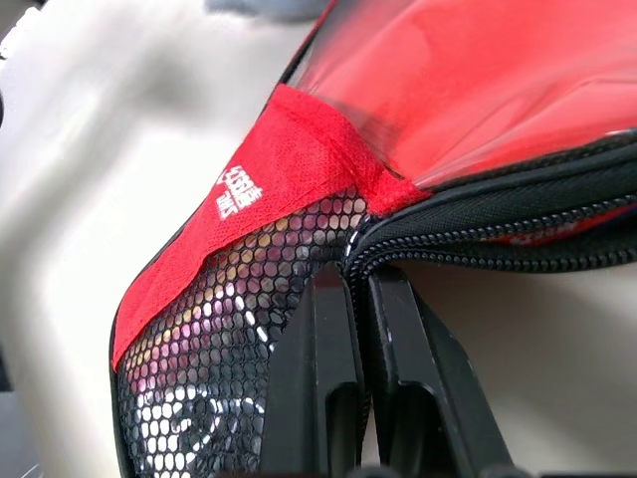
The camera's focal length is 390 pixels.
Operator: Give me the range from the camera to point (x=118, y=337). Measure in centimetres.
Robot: Somewhere near 14.9cm.
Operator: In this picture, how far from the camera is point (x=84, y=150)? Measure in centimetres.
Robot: Around 31.2cm.
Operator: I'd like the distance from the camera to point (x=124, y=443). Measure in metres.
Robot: Looks like 0.126m.
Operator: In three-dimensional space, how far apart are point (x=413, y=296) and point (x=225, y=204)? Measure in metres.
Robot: 0.072m or so.
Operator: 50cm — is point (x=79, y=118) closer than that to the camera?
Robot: yes
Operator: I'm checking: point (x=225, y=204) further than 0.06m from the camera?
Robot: yes
